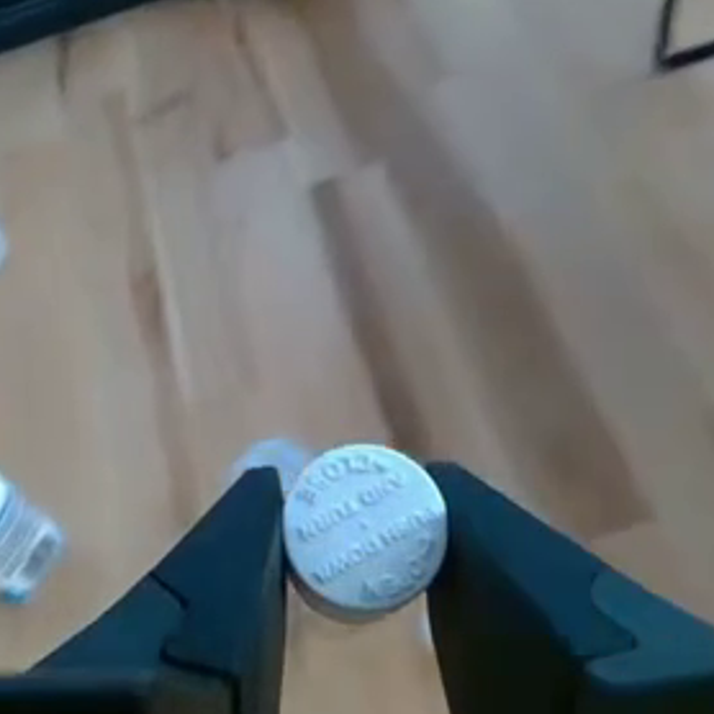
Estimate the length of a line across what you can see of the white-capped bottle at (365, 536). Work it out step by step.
Real size ≈ 1.9 cm
Opposite edges: (359, 444), (372, 618)
Size in the image = √((372 - 359)² + (618 - 444)²) = 174 px
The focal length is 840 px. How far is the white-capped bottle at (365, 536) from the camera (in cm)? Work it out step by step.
Depth = focal length · real size / size in the image = 840 · 1.9 / 174 = 9.2 cm
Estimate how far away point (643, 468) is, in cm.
33.6
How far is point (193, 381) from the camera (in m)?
0.406
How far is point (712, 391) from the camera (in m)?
0.347
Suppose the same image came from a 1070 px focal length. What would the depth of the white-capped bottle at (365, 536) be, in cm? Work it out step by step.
Depth = focal length · real size / size in the image = 1070 · 1.9 / 174 = 11.7 cm
